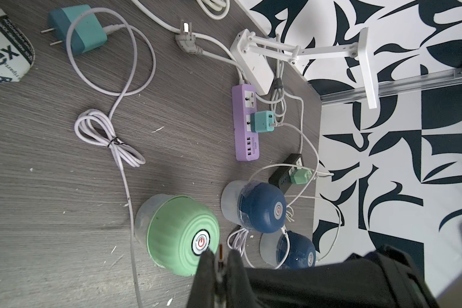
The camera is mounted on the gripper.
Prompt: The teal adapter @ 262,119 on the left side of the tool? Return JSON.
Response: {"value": false}

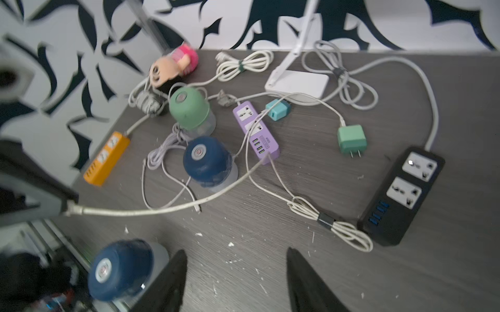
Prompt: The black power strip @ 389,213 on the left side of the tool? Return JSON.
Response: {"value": false}

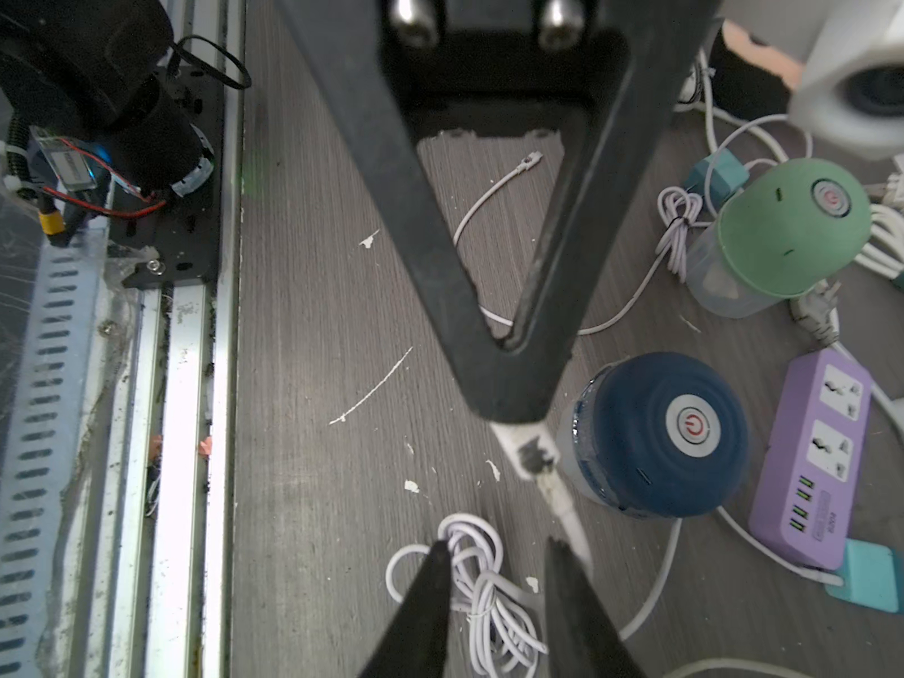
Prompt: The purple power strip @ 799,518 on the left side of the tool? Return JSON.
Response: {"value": false}

